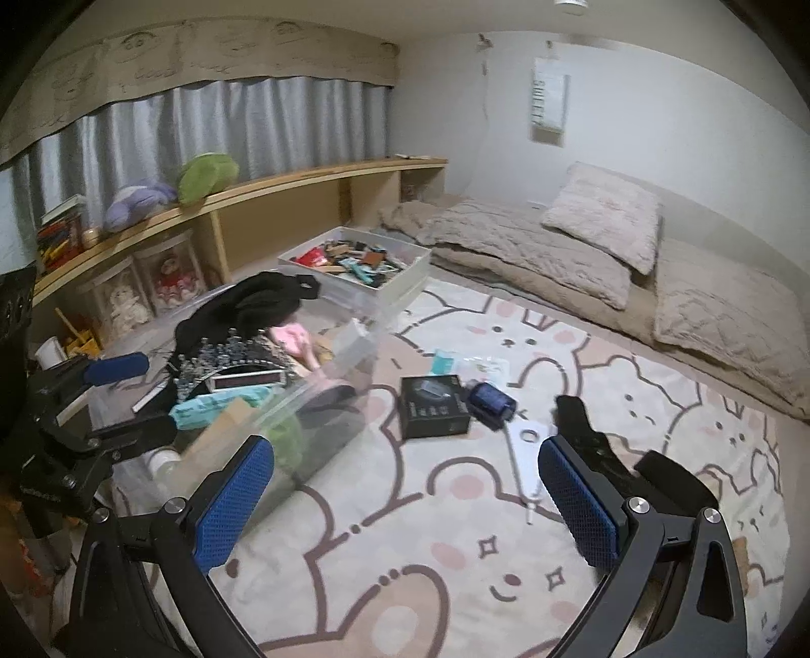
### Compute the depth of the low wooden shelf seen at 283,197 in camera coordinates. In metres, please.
0.948

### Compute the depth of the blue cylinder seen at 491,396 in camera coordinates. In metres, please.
0.482

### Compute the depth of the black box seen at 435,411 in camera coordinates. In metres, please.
0.457

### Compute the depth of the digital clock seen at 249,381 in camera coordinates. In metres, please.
0.318

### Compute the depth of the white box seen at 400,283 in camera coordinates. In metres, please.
0.704

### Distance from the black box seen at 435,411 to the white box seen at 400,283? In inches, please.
13.8

